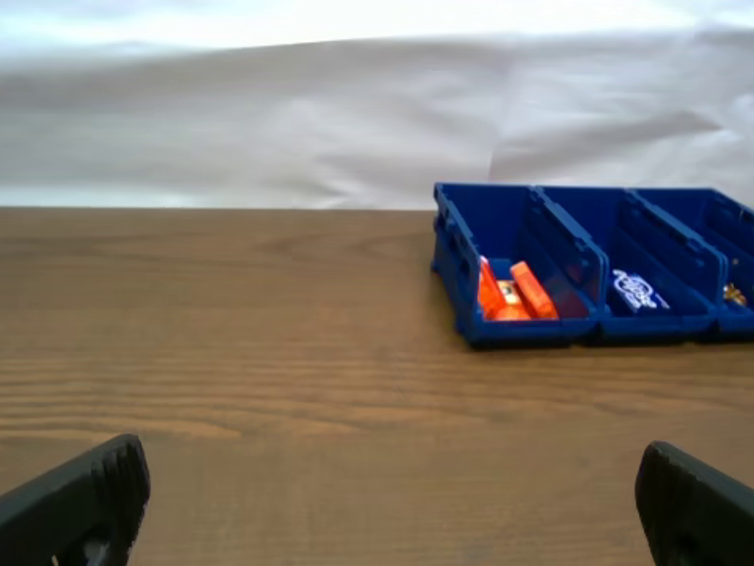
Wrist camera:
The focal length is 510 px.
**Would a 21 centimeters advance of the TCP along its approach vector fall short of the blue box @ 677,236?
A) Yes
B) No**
A) Yes

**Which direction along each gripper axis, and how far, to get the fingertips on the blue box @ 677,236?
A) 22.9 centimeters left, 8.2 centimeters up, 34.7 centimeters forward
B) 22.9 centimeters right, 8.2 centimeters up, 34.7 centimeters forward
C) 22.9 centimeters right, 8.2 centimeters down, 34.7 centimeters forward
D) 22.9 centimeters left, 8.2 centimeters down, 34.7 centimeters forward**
C) 22.9 centimeters right, 8.2 centimeters down, 34.7 centimeters forward

